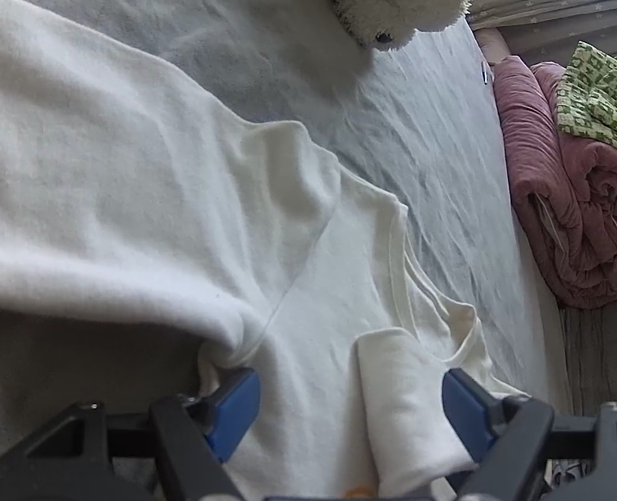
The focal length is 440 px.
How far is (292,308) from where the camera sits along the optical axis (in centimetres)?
19.7

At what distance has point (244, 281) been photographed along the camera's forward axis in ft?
0.565

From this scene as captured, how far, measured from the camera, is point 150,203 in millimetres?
148

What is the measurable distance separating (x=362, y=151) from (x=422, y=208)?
9.8 centimetres

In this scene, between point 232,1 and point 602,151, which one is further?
point 602,151

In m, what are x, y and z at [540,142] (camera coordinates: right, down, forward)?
(0.514, -0.251, 0.880)

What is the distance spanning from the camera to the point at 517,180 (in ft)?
2.738

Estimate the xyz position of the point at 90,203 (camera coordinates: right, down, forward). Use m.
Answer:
(-0.069, -0.015, 0.128)

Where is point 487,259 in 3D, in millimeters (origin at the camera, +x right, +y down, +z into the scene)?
(228, 10, 537)

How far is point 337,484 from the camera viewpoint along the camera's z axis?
0.185 metres

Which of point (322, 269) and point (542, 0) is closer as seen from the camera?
point (322, 269)

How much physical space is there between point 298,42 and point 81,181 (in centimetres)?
19.2

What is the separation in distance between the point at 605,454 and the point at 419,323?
0.849ft

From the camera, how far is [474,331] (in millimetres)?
368

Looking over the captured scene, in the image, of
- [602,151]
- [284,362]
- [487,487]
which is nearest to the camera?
[487,487]

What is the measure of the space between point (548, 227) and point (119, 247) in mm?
943

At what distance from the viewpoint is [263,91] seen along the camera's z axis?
0.732 ft

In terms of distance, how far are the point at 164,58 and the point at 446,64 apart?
2.124 ft

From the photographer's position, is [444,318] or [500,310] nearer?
[444,318]

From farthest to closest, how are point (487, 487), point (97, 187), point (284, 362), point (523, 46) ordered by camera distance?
point (523, 46), point (284, 362), point (97, 187), point (487, 487)

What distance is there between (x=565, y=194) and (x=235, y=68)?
852 mm

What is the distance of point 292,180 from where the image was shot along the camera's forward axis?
0.682 feet

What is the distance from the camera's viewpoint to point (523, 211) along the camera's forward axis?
852 millimetres
